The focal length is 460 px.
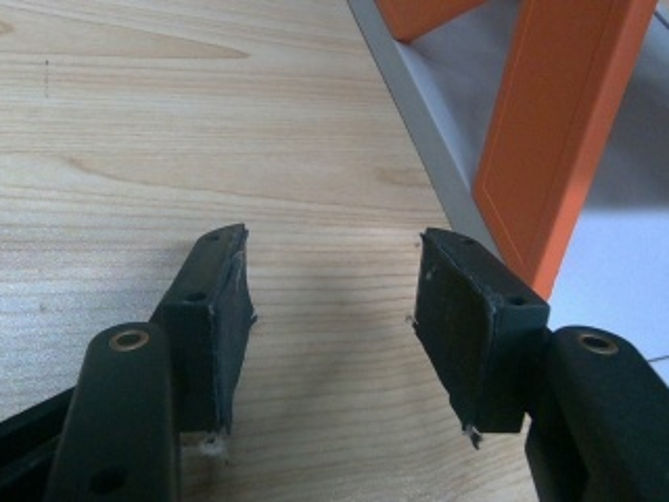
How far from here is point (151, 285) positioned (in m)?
0.103

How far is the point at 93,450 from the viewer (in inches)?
1.82

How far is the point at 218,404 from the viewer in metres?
0.071

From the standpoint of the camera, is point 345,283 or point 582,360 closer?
point 582,360

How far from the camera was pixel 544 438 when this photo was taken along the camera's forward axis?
7.1 centimetres

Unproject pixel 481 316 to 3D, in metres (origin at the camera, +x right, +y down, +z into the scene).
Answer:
(0.024, 0.011, 0.076)

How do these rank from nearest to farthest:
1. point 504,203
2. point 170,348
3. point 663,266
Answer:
point 170,348
point 504,203
point 663,266

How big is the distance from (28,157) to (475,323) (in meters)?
0.111

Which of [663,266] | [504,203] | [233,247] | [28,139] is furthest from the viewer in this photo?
[663,266]

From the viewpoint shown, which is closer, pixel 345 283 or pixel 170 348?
pixel 170 348

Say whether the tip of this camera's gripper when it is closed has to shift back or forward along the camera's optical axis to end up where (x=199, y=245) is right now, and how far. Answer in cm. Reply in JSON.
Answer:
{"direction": "back", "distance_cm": 2.7}

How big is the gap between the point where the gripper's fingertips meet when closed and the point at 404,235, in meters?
0.037

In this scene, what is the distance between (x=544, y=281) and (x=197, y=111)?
110 millimetres

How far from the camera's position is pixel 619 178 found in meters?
0.189

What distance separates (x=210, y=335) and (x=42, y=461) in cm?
2.7

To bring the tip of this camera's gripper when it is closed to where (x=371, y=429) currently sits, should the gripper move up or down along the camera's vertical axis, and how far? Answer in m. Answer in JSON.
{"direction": "down", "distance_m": 0.034}

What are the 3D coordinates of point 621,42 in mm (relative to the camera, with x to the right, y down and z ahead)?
(62, -45, 104)

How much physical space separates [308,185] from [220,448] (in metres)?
0.078

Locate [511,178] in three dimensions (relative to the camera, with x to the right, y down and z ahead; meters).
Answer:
(0.048, -0.020, 0.130)

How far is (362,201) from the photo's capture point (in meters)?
0.142

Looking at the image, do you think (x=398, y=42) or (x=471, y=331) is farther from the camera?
(x=398, y=42)

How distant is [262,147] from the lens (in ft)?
0.453

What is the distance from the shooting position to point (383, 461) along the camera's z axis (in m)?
0.103

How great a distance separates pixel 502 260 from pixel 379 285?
36 millimetres

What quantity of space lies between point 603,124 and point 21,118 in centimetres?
14.5

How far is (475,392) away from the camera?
0.078 meters

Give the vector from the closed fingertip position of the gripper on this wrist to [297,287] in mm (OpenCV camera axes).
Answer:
(-9, 2, 4)
